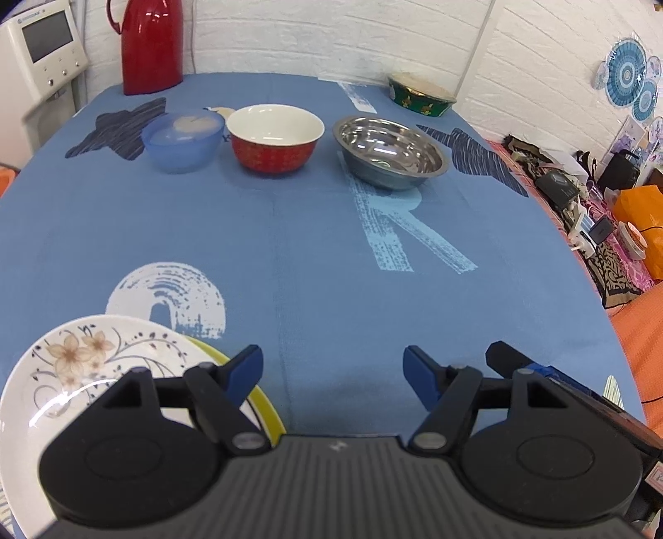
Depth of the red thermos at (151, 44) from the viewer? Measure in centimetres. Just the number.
38
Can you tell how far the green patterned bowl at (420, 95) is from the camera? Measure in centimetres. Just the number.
54
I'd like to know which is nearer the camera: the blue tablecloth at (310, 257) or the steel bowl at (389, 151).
blue tablecloth
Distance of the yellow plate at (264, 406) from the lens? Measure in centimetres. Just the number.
16
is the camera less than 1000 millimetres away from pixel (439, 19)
yes
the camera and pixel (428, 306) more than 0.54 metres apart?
no
